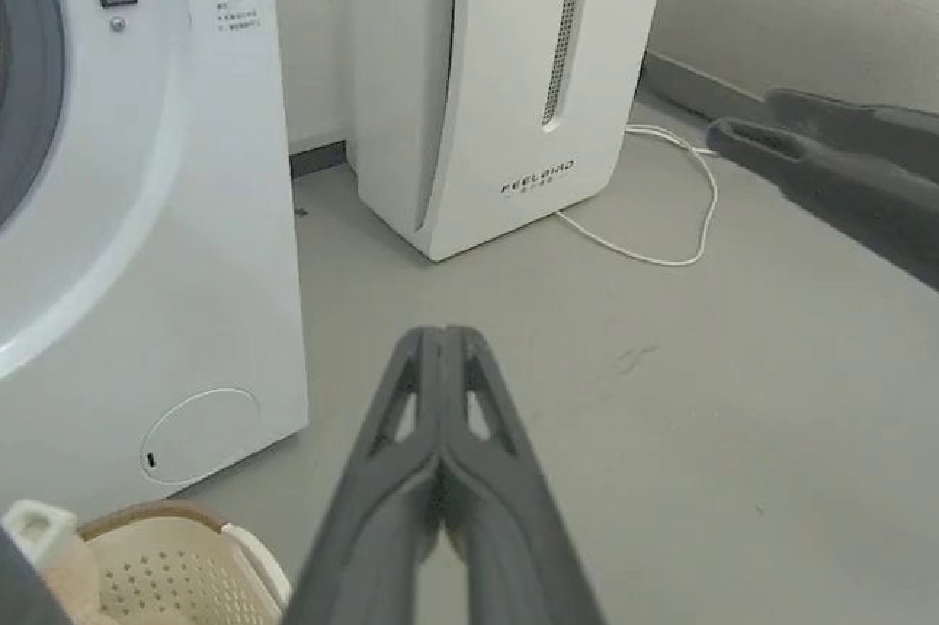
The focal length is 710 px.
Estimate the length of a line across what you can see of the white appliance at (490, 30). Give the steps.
Physical size ≈ 40.4 cm
Edges: (351, 30), (647, 30)
Apparent size = 647 − 351 = 296 px
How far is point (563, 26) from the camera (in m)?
0.890
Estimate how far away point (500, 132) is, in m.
0.930
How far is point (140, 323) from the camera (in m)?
0.550
